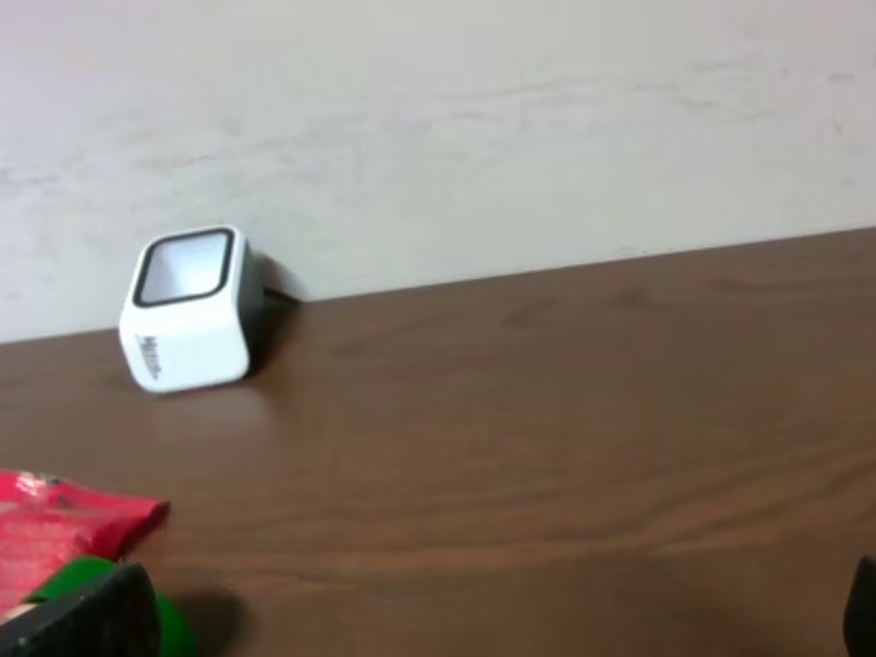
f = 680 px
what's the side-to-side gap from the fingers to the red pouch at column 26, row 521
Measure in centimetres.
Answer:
24.0 centimetres left
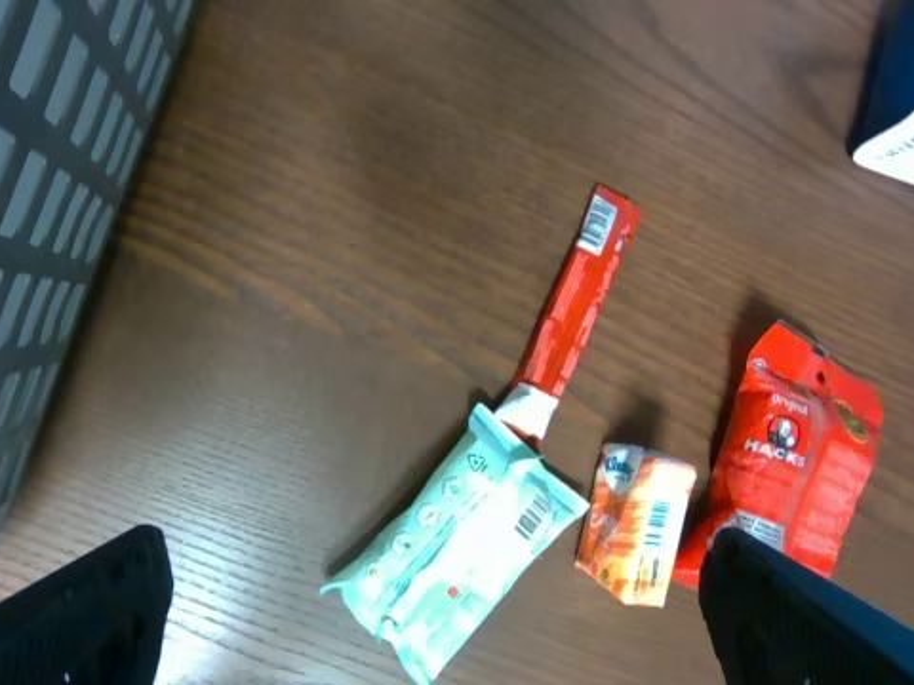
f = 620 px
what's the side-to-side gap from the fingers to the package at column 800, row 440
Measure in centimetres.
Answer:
20.1 centimetres right
